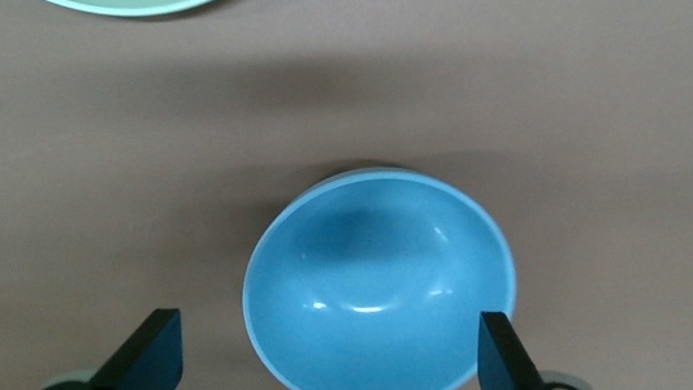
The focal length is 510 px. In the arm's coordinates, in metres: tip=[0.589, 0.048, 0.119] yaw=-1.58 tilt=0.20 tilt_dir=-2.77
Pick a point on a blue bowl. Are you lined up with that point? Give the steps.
Blue bowl: pixel (373, 276)
Spot straight below the gripper: (329, 201)
Offset right in the picture ~ 0.023 m
Offset up in the picture ~ -0.052 m
Picture right, in the arm's axes = (cos(yaw), sin(yaw)) = (cos(-1.58), sin(-1.58)) = (-0.009, -1.000)
Picture up, in the arm's axes = (-sin(yaw), cos(yaw)) = (1.000, -0.009)
Move = offset right * picture right + offset up * picture up = 0.023 * (-0.009, -1.000) + (-0.052) * (1.000, -0.009) = (-0.052, -0.023) m
New position = tip + move = (0.589, 0.048) + (-0.052, -0.023) = (0.537, 0.025) m
Length of the move = sqrt((-0.052)**2 + (-0.023)**2) = 0.057 m
Lined up (within 0.02 m)? 0.057 >= 0.02, so no
